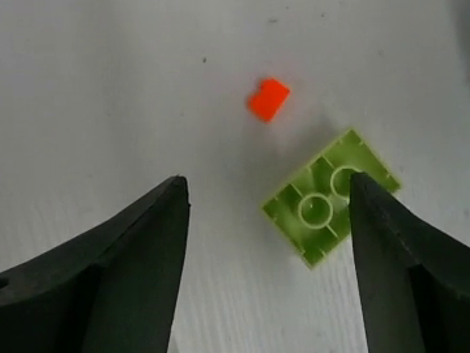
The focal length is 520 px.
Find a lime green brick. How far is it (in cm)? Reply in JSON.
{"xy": [308, 208], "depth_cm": 19.3}
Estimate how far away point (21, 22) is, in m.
0.205
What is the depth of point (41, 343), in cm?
5.9
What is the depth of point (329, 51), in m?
0.218
